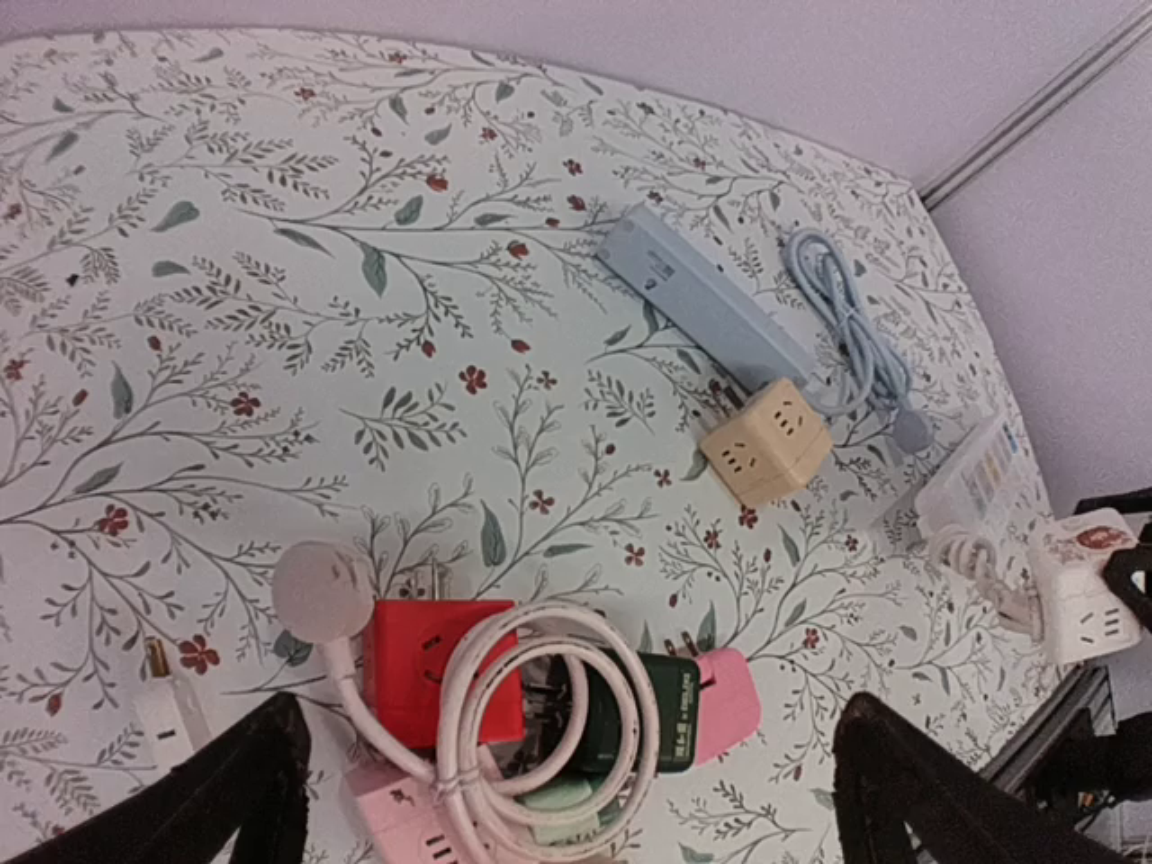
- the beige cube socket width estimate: 7 cm.
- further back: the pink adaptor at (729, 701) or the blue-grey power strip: The blue-grey power strip.
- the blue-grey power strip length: 15 cm.
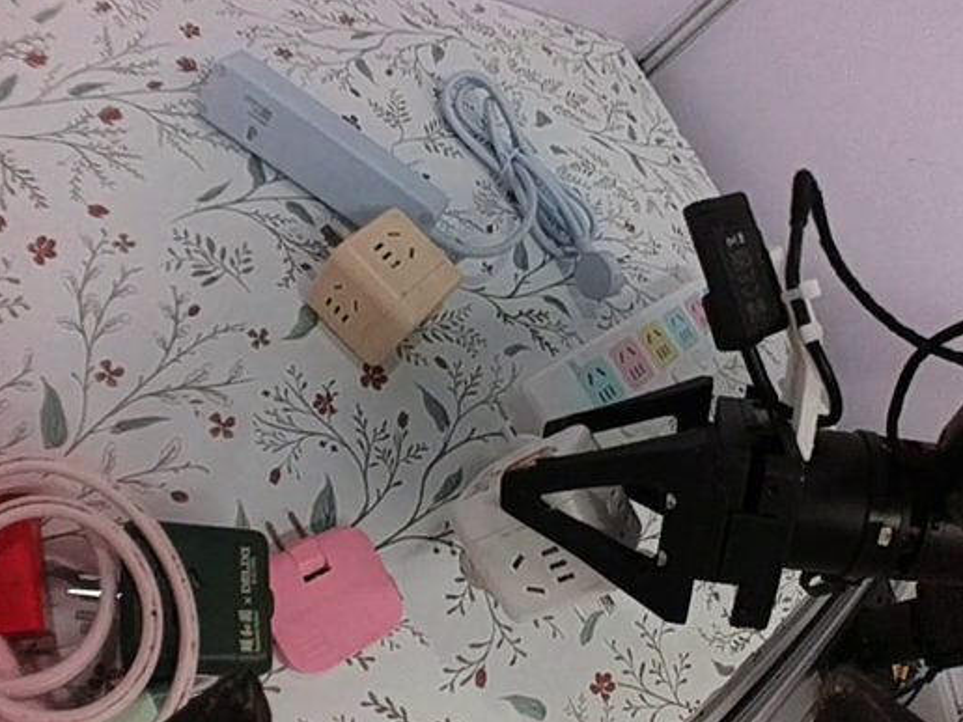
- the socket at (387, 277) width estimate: 7 cm.
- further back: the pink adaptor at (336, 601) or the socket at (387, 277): The socket.
